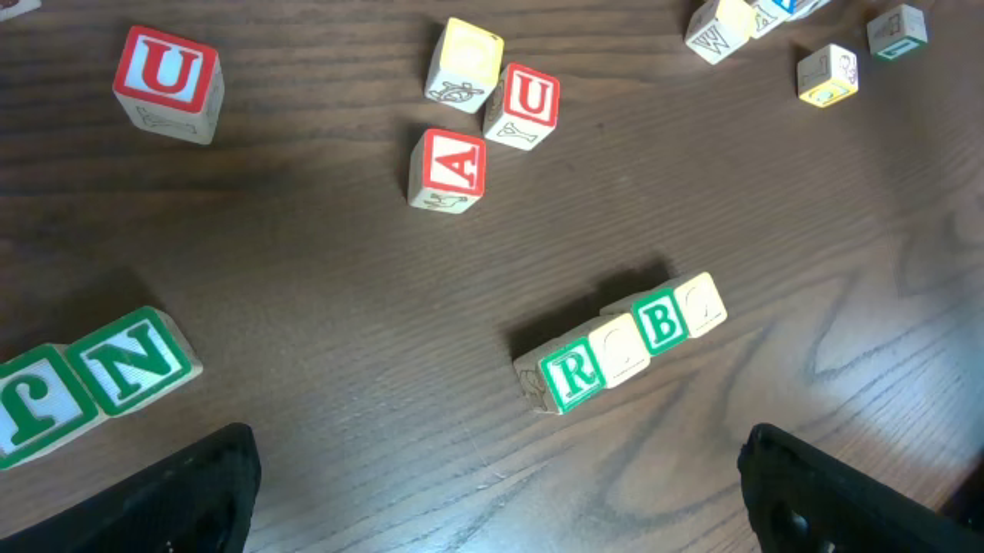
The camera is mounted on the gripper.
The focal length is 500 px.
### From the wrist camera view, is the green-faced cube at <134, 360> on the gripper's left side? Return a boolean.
True

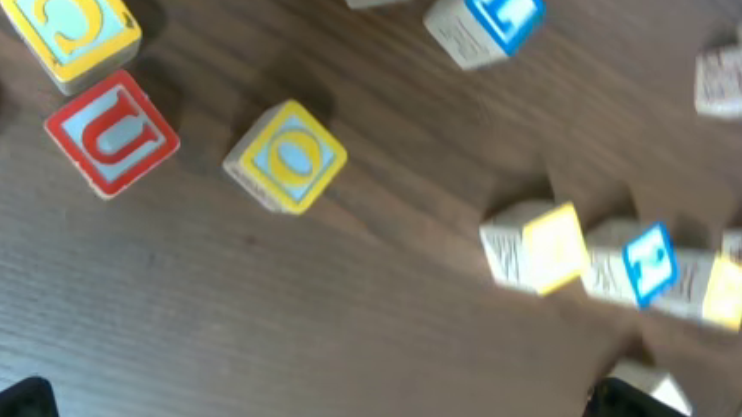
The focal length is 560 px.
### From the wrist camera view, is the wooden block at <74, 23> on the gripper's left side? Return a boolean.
True

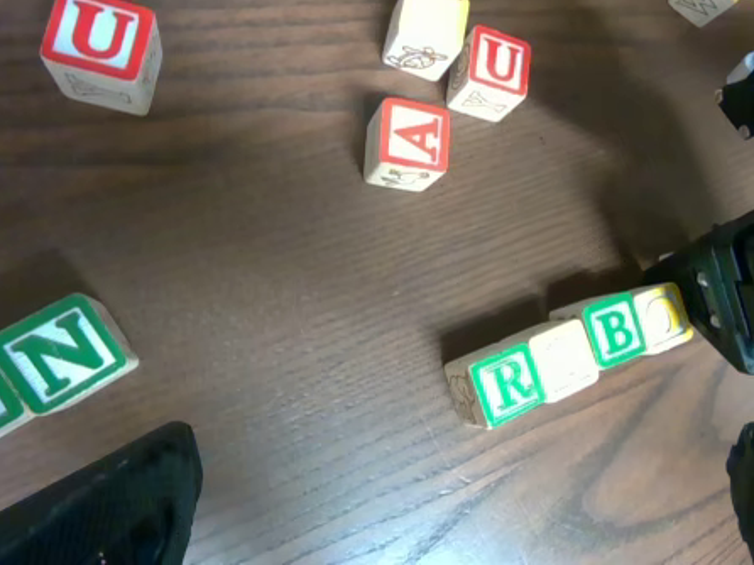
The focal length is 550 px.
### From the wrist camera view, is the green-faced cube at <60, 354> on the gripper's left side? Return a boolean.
True

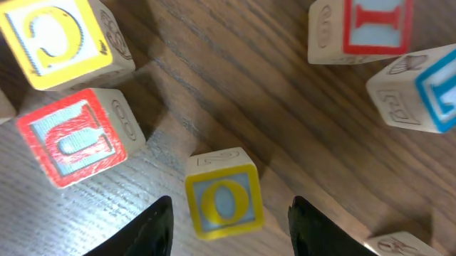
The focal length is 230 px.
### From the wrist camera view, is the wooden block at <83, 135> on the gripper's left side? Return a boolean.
True

